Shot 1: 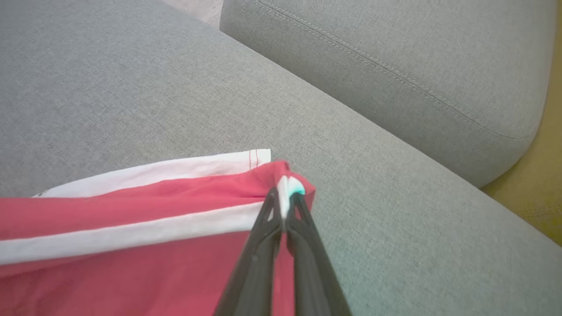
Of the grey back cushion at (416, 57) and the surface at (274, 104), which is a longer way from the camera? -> The grey back cushion at (416, 57).
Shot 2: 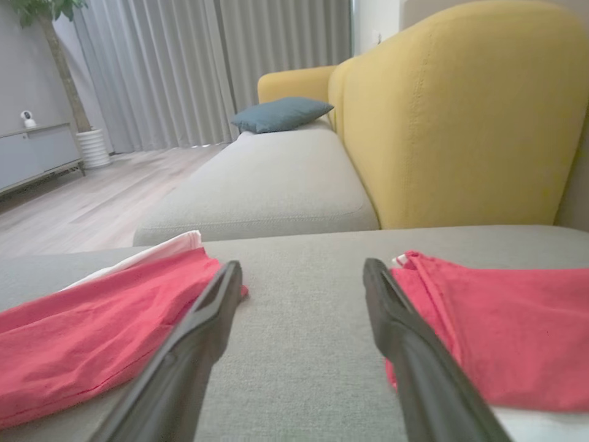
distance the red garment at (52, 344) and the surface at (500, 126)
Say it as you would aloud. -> Six hundred twenty-nine millimetres.
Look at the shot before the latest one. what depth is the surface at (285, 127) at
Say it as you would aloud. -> Two hundred eight millimetres.
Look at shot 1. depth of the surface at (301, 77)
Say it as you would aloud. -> Three hundred fifty-five millimetres.
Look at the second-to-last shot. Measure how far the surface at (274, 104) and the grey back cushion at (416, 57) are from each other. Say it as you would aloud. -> Two hundred twenty-eight millimetres.
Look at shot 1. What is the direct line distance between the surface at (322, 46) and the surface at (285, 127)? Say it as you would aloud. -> One hundred ninety-four millimetres.
